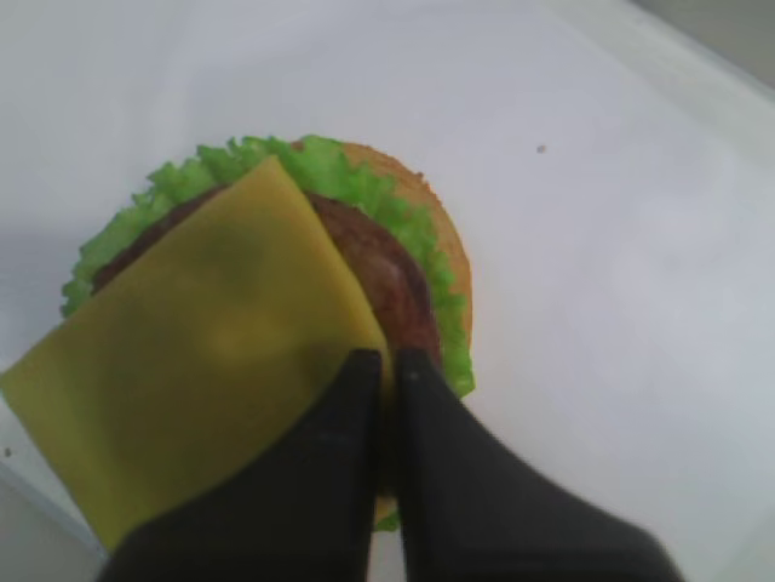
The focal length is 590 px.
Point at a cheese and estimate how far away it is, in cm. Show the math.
Location: (176, 376)
Opposite edges: (48, 461), (343, 260)
Span in the image = sqrt((343 - 48)**2 + (461 - 260)**2) = 357 px
Physical span ~ 8.2 cm
Depth = focal length * physical span / span in the image = 590 * 8.2 / 357 = 13.6 cm
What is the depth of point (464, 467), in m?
0.074
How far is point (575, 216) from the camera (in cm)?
17.7
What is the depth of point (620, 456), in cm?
17.4
